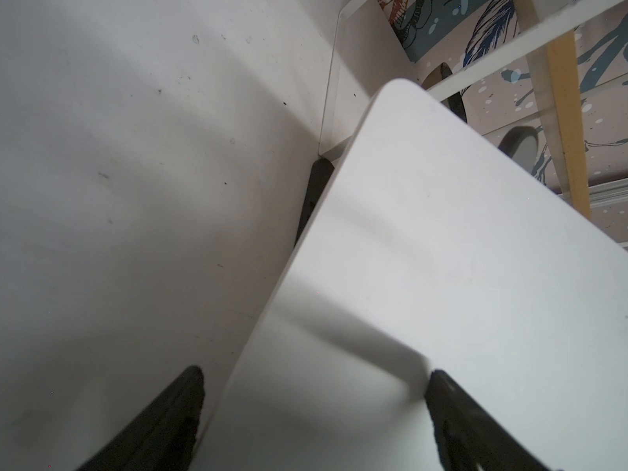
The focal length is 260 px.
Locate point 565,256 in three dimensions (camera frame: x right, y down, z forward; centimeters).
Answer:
(11.8, 0.9, 12.2)

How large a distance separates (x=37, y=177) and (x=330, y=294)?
115mm

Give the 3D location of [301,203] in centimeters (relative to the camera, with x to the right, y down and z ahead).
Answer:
(-0.9, -2.3, 19.9)

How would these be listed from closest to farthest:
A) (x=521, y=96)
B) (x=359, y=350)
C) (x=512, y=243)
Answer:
1. (x=359, y=350)
2. (x=512, y=243)
3. (x=521, y=96)

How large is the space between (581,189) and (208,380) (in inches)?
12.26

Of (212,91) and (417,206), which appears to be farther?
(212,91)

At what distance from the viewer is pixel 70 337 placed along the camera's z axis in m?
0.097

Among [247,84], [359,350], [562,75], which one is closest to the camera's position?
[359,350]

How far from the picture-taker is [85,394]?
0.321 feet

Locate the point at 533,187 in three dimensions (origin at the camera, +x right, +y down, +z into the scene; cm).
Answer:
(10.0, -2.1, 11.8)

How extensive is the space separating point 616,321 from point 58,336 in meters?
0.243

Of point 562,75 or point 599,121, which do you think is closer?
point 562,75

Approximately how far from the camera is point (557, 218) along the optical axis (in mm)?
122

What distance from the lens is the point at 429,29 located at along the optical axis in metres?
0.478

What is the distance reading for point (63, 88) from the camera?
0.356ft

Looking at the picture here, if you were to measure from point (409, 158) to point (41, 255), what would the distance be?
0.451 ft

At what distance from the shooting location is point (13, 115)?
97mm

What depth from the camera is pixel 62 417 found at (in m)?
0.093

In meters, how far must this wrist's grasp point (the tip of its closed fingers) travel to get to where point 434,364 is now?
0.043

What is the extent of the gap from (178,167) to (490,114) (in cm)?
71.7

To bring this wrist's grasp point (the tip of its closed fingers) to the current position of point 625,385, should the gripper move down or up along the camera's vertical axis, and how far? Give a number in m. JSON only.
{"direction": "down", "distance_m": 0.020}

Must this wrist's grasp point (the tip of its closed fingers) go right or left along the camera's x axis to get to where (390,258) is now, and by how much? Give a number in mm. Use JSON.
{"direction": "right", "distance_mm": 26}

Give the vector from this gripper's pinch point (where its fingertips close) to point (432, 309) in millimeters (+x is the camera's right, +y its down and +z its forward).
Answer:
(43, -23, 3)

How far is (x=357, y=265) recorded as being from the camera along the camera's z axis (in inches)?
3.57

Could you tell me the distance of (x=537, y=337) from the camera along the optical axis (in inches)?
4.49

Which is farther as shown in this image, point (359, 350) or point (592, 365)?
point (592, 365)

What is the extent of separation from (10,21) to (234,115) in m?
0.094
